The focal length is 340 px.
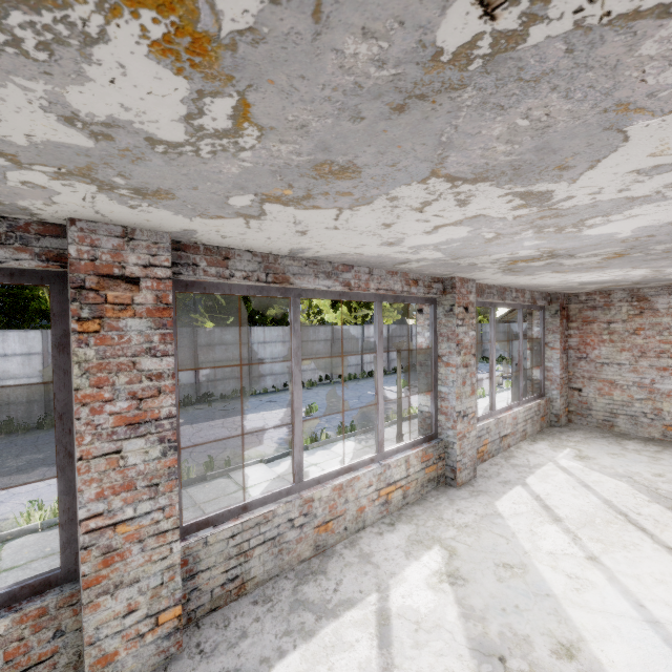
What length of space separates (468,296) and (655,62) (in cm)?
447

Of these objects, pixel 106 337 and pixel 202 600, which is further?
pixel 202 600

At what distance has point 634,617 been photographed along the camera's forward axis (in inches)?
111

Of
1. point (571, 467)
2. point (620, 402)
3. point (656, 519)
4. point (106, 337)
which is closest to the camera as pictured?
point (106, 337)

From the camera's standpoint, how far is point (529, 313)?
330 inches

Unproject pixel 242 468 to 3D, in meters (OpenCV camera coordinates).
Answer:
(-2.42, 3.42, 8.66)

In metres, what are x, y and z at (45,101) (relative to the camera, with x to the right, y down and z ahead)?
(-0.91, -0.73, 1.05)

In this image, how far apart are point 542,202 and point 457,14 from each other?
5.06 feet

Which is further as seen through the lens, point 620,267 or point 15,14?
point 620,267

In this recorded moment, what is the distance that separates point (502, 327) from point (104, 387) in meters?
37.0

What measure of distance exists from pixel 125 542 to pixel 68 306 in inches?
66.9

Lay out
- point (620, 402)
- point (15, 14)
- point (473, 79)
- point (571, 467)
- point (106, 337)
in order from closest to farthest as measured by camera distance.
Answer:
point (15, 14)
point (473, 79)
point (106, 337)
point (571, 467)
point (620, 402)

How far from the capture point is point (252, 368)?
62.4ft

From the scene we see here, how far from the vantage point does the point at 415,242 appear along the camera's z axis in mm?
2902

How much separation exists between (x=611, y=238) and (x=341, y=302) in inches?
1191

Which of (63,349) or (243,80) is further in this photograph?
(63,349)

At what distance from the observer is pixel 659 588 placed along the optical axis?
3.12 m

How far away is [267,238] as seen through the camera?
2.72 meters

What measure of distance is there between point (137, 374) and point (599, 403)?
941 centimetres

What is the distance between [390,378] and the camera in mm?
23359

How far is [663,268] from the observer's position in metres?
4.58

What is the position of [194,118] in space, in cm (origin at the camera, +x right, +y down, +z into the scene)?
(-48, -74, 114)

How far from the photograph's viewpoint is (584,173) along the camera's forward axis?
1.62 metres
